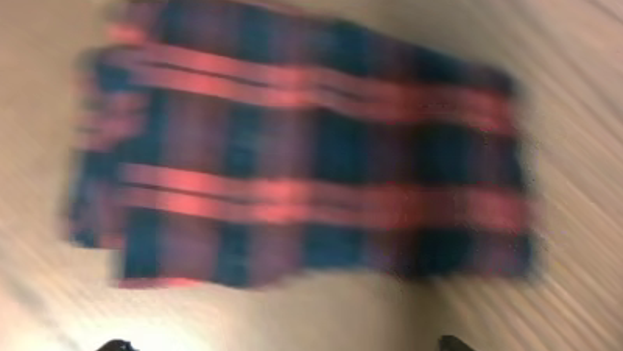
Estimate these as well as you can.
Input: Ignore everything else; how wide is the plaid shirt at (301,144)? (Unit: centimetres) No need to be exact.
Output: About 20 cm.
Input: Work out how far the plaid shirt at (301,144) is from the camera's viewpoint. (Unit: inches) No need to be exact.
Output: About 15 in.
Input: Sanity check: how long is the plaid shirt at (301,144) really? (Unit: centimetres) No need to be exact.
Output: It's about 33 cm long.
